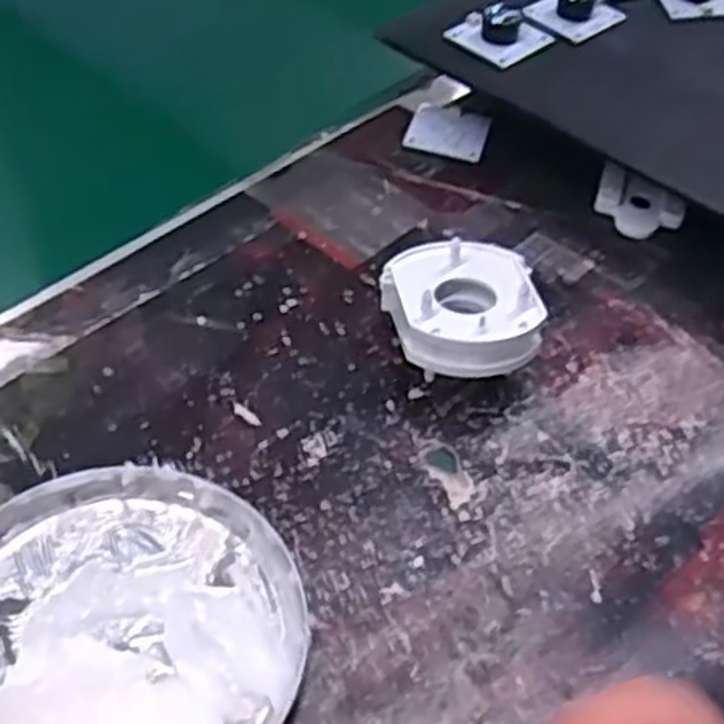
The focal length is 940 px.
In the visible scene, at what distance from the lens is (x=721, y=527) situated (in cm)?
36.2

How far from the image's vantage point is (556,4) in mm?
542

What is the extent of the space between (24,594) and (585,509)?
21.0cm

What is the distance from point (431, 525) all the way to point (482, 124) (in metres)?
0.264

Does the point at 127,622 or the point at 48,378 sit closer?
the point at 127,622

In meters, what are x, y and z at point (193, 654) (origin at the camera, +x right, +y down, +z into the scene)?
(-0.057, 0.098, 0.308)

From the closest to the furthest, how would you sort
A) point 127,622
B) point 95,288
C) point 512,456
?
1. point 127,622
2. point 512,456
3. point 95,288

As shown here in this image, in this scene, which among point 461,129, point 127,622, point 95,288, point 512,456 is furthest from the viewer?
point 461,129

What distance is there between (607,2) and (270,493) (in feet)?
1.198

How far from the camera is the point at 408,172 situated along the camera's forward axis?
505mm

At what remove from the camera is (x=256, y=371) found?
402 millimetres

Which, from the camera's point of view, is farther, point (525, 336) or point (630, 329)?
point (630, 329)

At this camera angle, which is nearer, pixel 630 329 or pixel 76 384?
pixel 76 384

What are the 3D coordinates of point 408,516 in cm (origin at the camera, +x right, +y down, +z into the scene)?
(1.8, 5.9, 35.8)

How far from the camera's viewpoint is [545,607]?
33.4 cm

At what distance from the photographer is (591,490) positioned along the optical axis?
370 millimetres

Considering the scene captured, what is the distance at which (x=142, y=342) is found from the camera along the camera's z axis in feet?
1.342

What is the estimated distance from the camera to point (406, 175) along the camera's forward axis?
19.76 inches

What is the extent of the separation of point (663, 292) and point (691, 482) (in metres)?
0.113

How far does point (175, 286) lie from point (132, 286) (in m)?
0.020

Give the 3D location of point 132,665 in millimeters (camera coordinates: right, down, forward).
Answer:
(-73, 97, 293)

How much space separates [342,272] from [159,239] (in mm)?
90

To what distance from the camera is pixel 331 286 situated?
44.1 cm
